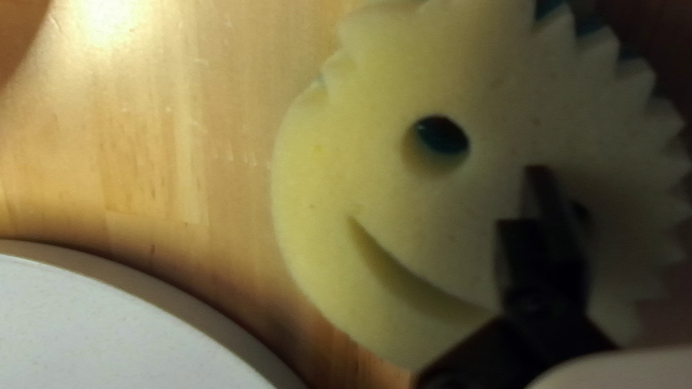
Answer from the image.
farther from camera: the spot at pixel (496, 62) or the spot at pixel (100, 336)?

spot at pixel (100, 336)

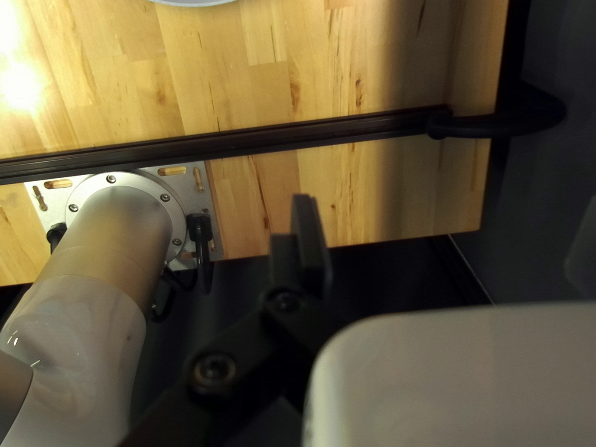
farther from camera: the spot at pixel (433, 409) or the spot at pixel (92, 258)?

spot at pixel (92, 258)

